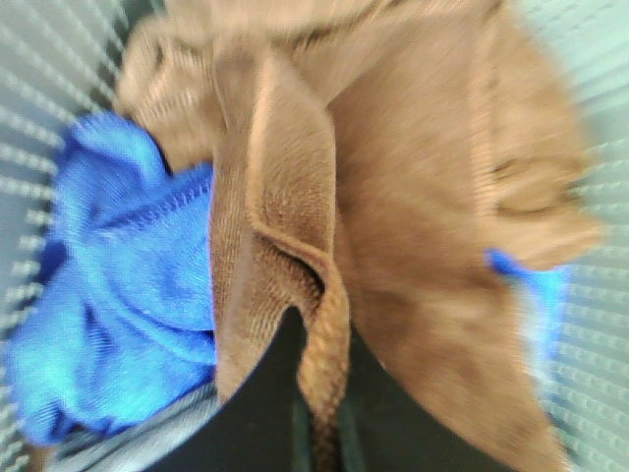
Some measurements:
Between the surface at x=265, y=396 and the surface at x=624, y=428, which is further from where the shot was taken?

The surface at x=624, y=428 is further.

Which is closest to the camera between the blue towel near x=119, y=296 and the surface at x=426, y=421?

The surface at x=426, y=421, it seems.

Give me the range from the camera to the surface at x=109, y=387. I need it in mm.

202 millimeters from the camera.

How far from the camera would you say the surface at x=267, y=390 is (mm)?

The depth is 80 millimeters.

